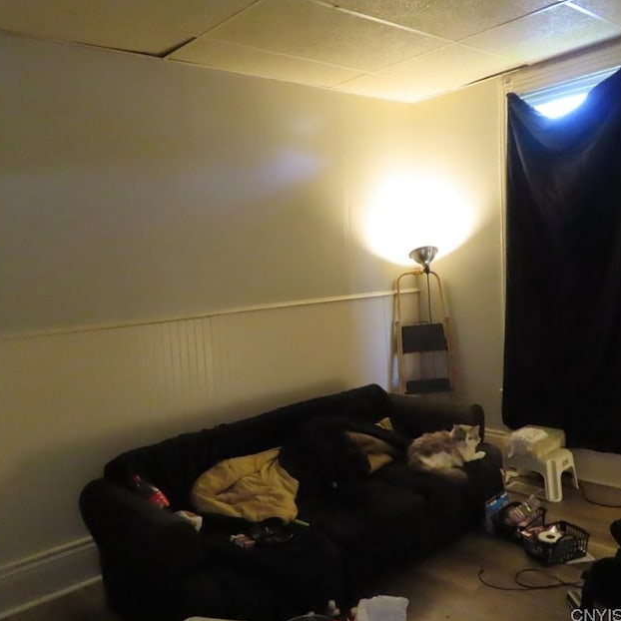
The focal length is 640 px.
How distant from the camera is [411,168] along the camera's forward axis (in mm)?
4561

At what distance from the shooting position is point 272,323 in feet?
12.1

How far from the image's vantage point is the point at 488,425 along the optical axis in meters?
4.28

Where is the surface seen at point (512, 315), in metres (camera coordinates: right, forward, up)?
(1.25, 3.96, -0.03)

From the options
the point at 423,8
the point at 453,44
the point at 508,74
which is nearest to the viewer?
the point at 423,8

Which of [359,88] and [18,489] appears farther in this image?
[359,88]

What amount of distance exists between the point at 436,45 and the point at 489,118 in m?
0.97

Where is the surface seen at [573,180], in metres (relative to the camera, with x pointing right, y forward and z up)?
(1.49, 3.62, 0.74)

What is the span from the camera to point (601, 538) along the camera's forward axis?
120 inches

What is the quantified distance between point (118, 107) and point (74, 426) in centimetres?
151

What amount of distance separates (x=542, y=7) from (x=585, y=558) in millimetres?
2473

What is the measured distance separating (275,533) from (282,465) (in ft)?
1.79

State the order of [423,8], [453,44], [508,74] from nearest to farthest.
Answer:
[423,8] → [453,44] → [508,74]

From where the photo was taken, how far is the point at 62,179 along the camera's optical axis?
9.36 ft

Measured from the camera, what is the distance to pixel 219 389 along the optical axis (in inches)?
135

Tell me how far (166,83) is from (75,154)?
63 centimetres

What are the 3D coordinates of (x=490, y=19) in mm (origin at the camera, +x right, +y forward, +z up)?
(831, 2946, 1342)

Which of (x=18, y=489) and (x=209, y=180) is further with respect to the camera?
(x=209, y=180)

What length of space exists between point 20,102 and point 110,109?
411 millimetres

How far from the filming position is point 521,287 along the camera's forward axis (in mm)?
3899

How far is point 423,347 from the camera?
14.1ft

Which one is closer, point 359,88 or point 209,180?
point 209,180

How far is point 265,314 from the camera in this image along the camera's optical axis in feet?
12.0
